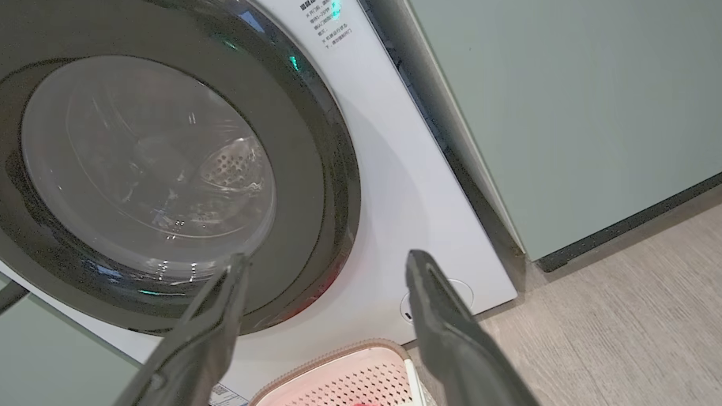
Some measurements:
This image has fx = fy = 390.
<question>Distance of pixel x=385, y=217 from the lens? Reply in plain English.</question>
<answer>Looking through the camera, pixel x=385, y=217 is about 20.0 in away.</answer>
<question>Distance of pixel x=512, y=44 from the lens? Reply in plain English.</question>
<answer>Looking through the camera, pixel x=512, y=44 is about 16.2 in away.</answer>
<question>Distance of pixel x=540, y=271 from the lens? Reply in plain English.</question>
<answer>Looking through the camera, pixel x=540, y=271 is about 26.6 in away.</answer>
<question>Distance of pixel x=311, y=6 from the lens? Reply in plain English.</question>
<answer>Looking through the camera, pixel x=311, y=6 is about 14.2 in away.</answer>
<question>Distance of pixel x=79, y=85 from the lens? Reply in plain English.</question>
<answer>Looking through the camera, pixel x=79, y=85 is about 15.2 in away.</answer>
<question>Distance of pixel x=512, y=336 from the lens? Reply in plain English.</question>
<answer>Looking through the camera, pixel x=512, y=336 is about 24.2 in away.</answer>
